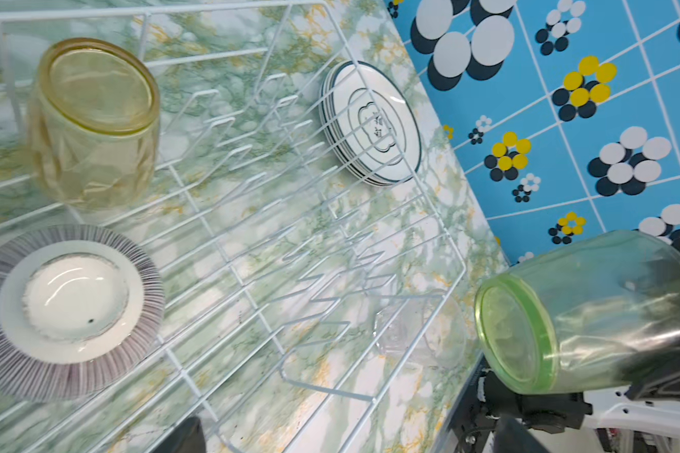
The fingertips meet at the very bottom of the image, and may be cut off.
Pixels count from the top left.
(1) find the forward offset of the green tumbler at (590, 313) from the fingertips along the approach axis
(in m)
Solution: 0.075
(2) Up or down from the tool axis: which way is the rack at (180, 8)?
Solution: up
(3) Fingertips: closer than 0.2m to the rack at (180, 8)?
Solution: Nope
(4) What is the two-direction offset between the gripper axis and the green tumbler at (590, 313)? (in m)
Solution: right 0.123 / down 0.023
